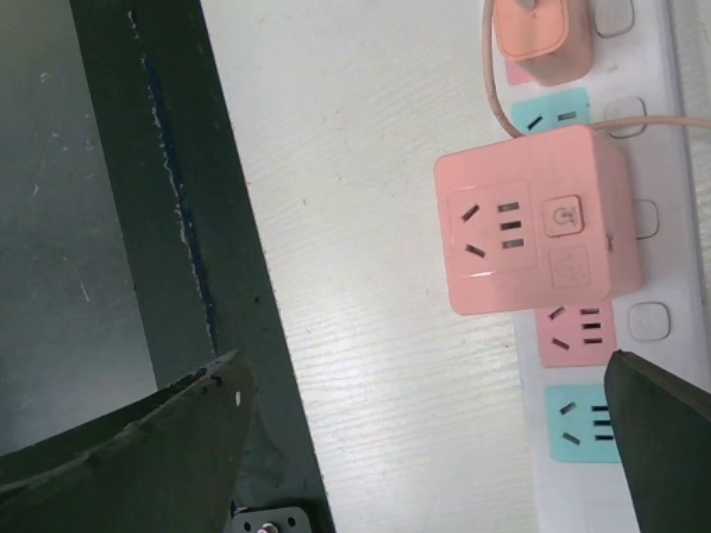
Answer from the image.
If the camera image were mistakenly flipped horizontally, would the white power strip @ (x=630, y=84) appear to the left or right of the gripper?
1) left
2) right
1)
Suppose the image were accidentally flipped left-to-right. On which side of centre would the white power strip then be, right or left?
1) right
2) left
2)
